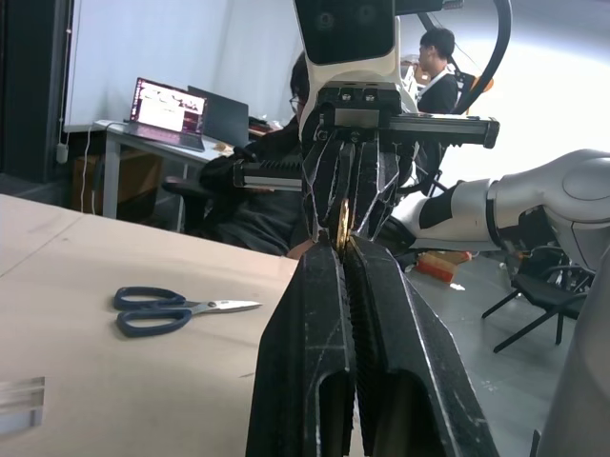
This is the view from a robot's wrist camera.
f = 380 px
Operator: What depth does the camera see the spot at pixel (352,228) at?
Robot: approx. 113 mm
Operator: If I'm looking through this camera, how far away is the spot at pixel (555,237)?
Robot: approx. 299 mm
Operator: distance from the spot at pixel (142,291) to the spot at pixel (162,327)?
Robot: approx. 65 mm
